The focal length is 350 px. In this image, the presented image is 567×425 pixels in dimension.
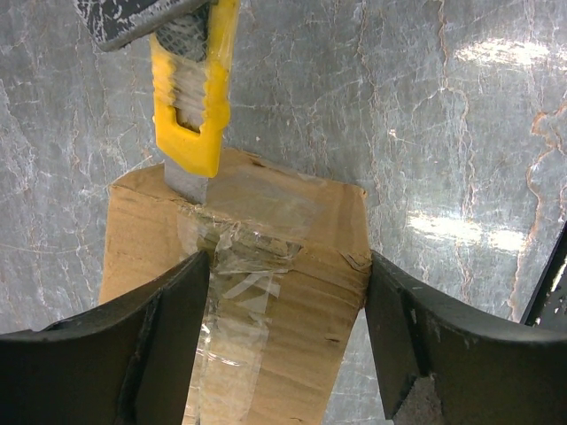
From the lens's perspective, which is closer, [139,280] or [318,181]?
[139,280]

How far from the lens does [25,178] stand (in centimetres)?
31.9

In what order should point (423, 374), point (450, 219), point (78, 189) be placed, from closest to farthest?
point (423, 374)
point (450, 219)
point (78, 189)

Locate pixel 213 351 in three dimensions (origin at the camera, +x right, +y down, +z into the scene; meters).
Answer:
(-0.032, 0.060, 0.150)

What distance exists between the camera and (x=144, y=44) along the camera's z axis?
0.26 m

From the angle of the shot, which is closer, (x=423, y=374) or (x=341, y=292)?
(x=423, y=374)

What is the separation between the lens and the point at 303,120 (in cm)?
24.9

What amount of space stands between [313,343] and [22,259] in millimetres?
349

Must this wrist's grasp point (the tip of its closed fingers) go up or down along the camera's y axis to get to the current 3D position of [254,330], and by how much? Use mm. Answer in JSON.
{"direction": "down", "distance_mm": 30}

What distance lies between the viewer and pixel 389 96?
232mm

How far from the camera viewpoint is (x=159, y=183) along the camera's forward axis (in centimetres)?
14.5

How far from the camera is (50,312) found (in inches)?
14.14

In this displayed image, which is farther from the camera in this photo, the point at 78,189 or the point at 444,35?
the point at 78,189

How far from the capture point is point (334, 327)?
13.6 cm

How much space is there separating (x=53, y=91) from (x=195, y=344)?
27.6 centimetres

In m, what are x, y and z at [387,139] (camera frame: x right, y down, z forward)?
(0.068, -0.051, 0.240)

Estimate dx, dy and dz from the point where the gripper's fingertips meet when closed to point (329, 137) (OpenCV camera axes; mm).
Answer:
(31, -73, 99)

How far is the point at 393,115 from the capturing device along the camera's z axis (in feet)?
0.77

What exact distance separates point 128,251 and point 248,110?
5.87 inches

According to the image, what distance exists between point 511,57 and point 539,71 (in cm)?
1.9

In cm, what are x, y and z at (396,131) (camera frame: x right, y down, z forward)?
(7.4, -5.6, 23.7)

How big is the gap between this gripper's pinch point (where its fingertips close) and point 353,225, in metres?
0.04

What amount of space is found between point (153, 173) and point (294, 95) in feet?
0.43

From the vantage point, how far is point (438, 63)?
220mm

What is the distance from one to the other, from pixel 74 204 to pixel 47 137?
0.202ft

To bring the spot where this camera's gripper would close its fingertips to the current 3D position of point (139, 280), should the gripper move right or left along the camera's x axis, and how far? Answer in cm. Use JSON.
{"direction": "left", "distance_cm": 6.2}

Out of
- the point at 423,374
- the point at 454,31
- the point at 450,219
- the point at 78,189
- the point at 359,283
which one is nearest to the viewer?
the point at 423,374
